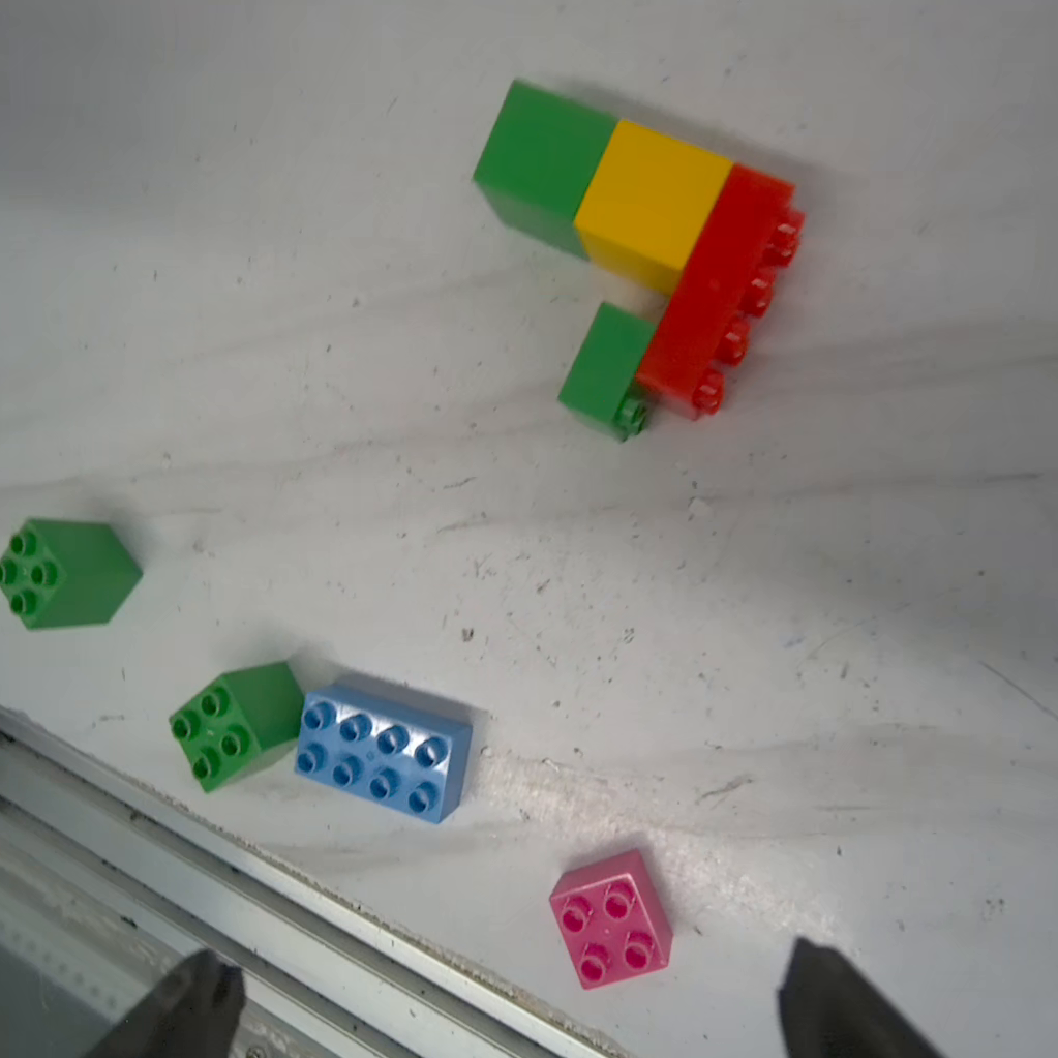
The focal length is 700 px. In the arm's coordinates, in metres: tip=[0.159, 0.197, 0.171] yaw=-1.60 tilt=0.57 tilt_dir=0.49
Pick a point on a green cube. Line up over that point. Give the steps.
Green cube: pixel (549, 138)
Spot straight below the gripper: (649, 757)
Offset right in the image ≈ -0.029 m
Offset up in the image ≈ 0.188 m
Image right, in the arm's axes = (cos(yaw), sin(yaw)) = (cos(-1.60), sin(-1.60)) = (-0.029, -1.000)
Image up, in the arm's axes = (-sin(yaw), cos(yaw)) = (1.000, -0.029)
Move = offset right · image right + offset up · image up = -0.029 · (-0.029, -1.000) + 0.188 · (1.000, -0.029) = (0.189, 0.024) m
Goal = tip + move = (0.159, 0.197) + (0.189, 0.024) = (0.348, 0.221) m
Length of the move = √(0.189² + 0.024²) = 0.191 m
Lined up already (within 0.02 m)? 0.191 ≥ 0.02, so no
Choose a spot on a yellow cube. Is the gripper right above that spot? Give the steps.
Yellow cube: pixel (653, 193)
Spot straight below the gripper: (649, 757)
Offset right in the image ≈ 0.004 m
Offset up in the image ≈ 0.167 m
Image right, in the arm's axes = (cos(yaw), sin(yaw)) = (cos(-1.60), sin(-1.60)) = (-0.029, -1.000)
Image up, in the arm's axes = (-sin(yaw), cos(yaw)) = (1.000, -0.029)
Move = offset right · image right + offset up · image up = 0.004 · (-0.029, -1.000) + 0.167 · (1.000, -0.029) = (0.167, -0.009) m
Goal = tip + move = (0.159, 0.197) + (0.167, -0.009) = (0.326, 0.188) m
Length of the move = √(0.167² + (-0.009)²) = 0.167 m
Lined up (within 0.02 m)? 0.167 ≥ 0.02, so no
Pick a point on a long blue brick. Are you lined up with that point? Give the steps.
Long blue brick: pixel (390, 754)
Spot straight below the gripper: (649, 757)
Offset right in the image ≈ -0.090 m
Offset up in the image ≈ -0.002 m
Image right, in the arm's axes = (cos(yaw), sin(yaw)) = (cos(-1.60), sin(-1.60)) = (-0.029, -1.000)
Image up, in the arm's axes = (-sin(yaw), cos(yaw)) = (1.000, -0.029)
Move = offset right · image right + offset up · image up = -0.090 · (-0.029, -1.000) + (-0.002) · (1.000, -0.029) = (0.001, 0.090) m
Goal = tip + move = (0.159, 0.197) + (0.001, 0.090) = (0.160, 0.287) m
Length of the move = √(0.001² + 0.090²) = 0.090 m
Lined up (within 0.02 m)? 0.090 ≥ 0.02, so no
